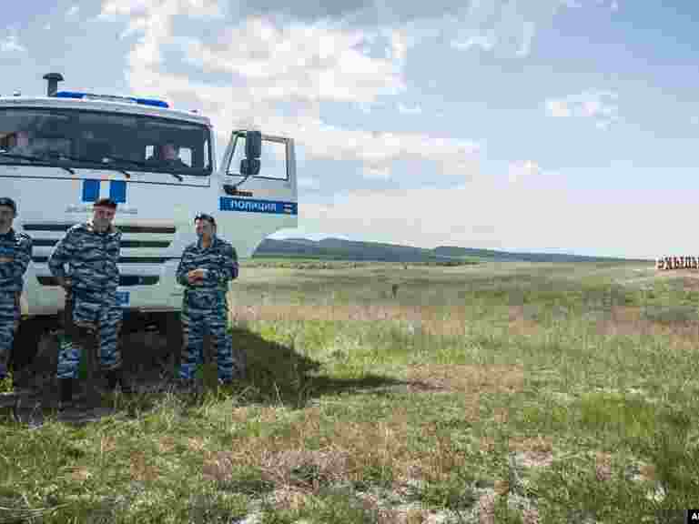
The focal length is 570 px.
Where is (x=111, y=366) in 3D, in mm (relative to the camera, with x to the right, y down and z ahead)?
(-2700, 1185, 6555)

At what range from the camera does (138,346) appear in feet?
30.7

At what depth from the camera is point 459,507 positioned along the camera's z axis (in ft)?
12.2

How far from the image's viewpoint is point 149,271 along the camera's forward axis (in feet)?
23.0

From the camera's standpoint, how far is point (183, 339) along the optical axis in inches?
307

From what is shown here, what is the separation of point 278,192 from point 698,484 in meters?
5.92

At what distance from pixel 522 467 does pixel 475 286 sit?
112 ft

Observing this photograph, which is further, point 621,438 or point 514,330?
point 514,330

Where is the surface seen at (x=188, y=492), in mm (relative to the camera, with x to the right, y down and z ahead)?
(-1072, 1542, 3843)

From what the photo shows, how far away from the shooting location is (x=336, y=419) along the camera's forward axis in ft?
18.4

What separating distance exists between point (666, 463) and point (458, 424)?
6.26ft

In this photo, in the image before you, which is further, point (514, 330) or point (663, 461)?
point (514, 330)

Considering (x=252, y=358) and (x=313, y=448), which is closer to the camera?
(x=313, y=448)

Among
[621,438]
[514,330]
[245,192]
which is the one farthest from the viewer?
[514,330]

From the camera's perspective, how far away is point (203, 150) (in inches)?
301

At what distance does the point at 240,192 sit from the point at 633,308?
22229 millimetres

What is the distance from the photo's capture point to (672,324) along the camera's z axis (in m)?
19.4

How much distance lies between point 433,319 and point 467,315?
4.37 m

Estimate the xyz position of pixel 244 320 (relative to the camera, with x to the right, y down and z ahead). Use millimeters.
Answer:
(-2457, 1377, 13446)

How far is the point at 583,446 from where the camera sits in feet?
16.3

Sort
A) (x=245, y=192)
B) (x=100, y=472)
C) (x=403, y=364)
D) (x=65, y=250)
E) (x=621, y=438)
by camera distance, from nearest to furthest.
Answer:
(x=100, y=472)
(x=621, y=438)
(x=65, y=250)
(x=245, y=192)
(x=403, y=364)

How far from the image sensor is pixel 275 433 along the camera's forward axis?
5123 millimetres

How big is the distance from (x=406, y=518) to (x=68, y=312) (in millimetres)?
4501
